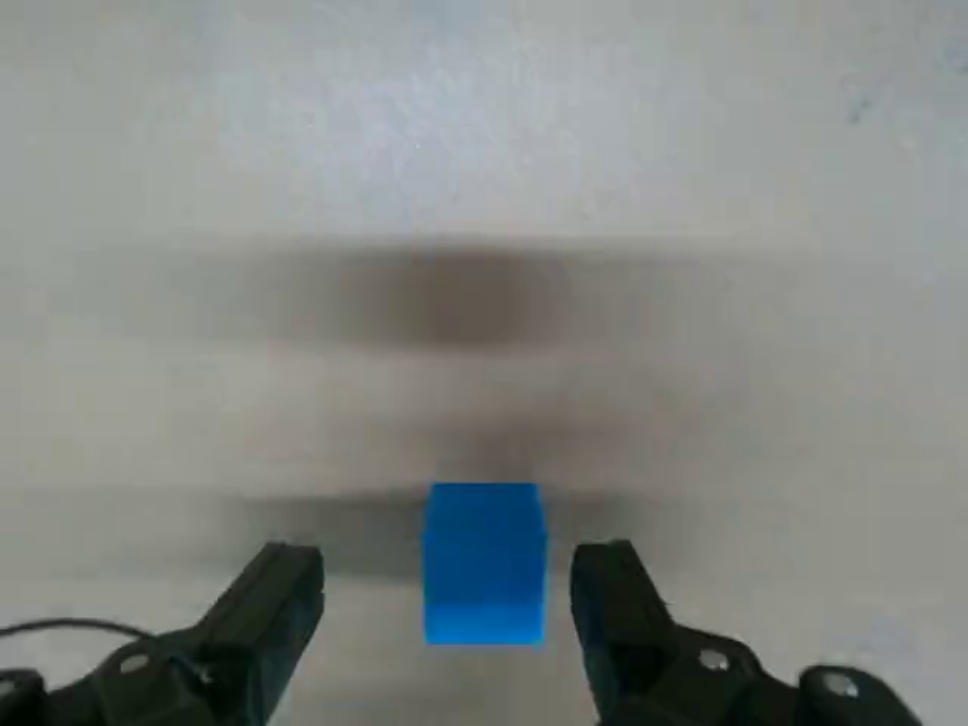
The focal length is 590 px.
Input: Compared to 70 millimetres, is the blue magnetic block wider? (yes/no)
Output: no
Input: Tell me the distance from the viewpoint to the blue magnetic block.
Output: 163 millimetres
